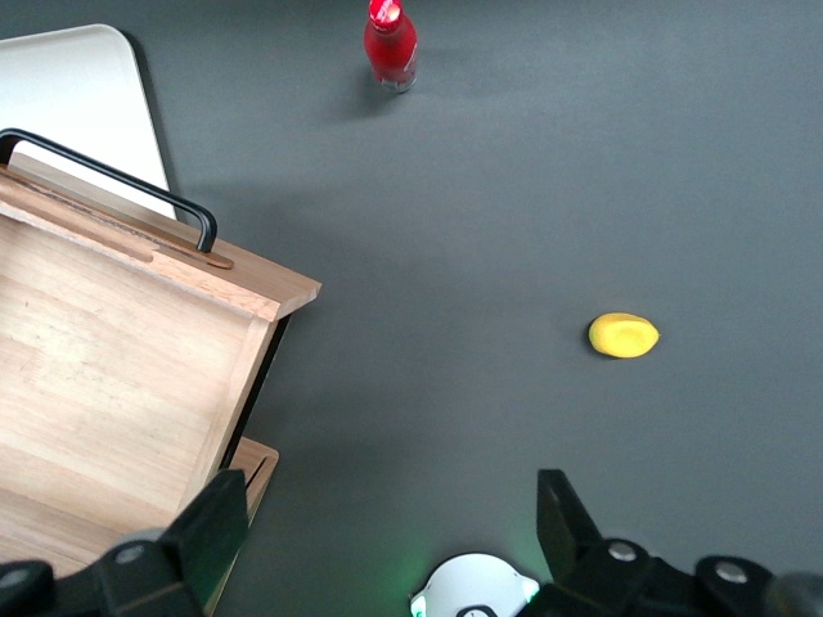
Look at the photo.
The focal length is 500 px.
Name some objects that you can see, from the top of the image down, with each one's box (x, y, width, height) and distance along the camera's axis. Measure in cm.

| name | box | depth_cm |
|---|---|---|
| red bottle | [364, 0, 54, 94] | 43.5 |
| white tray | [0, 24, 175, 193] | 59.0 |
| wooden box | [0, 165, 319, 411] | 44.3 |
| yellow lemon | [589, 312, 71, 47] | 61.6 |

